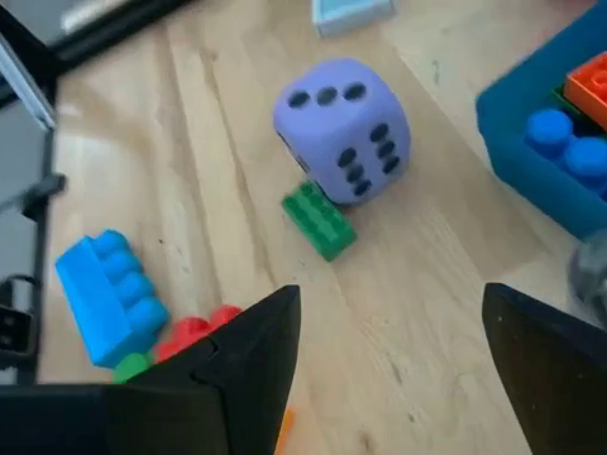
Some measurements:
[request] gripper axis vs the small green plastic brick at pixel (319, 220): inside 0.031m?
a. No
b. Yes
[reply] a
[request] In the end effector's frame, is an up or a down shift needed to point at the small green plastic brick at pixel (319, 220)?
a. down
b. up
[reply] a
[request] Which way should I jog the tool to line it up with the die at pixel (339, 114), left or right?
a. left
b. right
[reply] a
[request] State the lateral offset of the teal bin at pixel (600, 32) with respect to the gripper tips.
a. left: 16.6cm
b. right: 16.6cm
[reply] b
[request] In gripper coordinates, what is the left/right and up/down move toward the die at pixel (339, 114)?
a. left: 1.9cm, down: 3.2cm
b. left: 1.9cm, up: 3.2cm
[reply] b
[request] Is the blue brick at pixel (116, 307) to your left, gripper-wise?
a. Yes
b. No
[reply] a
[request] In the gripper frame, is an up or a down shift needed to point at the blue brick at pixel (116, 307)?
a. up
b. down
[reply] b
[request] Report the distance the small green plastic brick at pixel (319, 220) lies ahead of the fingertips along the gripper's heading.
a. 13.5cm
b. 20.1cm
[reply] b
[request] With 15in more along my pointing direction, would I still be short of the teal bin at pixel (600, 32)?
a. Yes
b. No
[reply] b
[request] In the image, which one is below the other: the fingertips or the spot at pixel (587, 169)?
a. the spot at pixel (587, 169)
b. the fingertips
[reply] b
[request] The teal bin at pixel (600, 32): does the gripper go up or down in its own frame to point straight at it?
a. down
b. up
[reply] b
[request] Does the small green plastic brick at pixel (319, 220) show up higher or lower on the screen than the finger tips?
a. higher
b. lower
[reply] a
